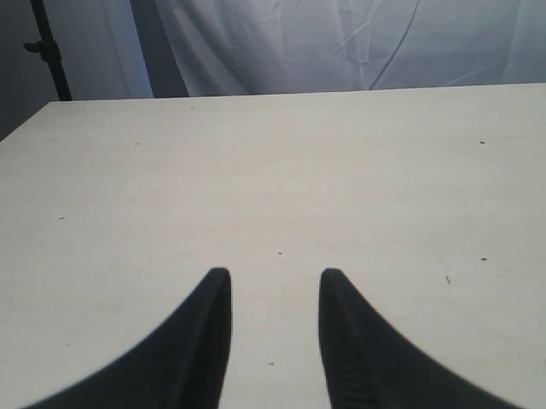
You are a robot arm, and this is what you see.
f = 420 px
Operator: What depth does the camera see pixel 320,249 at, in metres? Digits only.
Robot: 0.373
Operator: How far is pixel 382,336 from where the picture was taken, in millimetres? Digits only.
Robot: 81
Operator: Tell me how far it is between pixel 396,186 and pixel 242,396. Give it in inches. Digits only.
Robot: 10.5
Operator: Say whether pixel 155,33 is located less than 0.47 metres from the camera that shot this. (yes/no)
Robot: no
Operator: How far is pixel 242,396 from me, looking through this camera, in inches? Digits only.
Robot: 10.6
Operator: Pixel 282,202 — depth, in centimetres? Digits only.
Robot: 43.5
